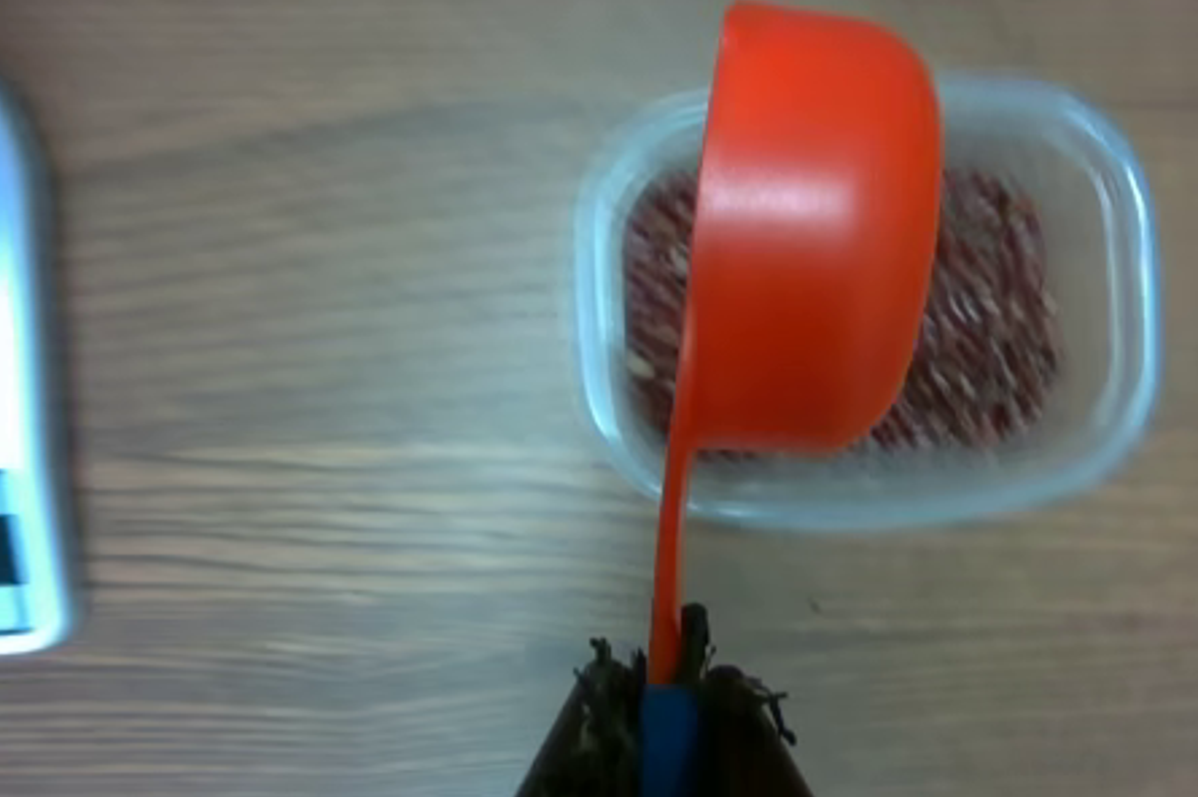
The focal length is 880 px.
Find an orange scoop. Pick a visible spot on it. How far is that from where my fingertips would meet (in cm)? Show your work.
Where the fingertips would meet: at (688, 709), depth ≈ 9.5 cm
Orange scoop: at (814, 232), depth ≈ 10.3 cm
Ahead = object depth - fingertip depth = 10.3 - 9.5 = 0.8 cm
Right of the fingertips ≈ 1.5 cm
Down from the fingertips ≈ -5.3 cm
Straight-line distance = √(ahead² + right² + down²) = √(0.8² + 1.5² + (-5.3)²) = 5.6 cm
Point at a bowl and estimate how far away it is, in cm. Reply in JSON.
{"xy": [1024, 133], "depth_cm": 24.6}
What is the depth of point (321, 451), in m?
0.30
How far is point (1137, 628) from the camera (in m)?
0.31
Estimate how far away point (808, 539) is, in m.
0.31
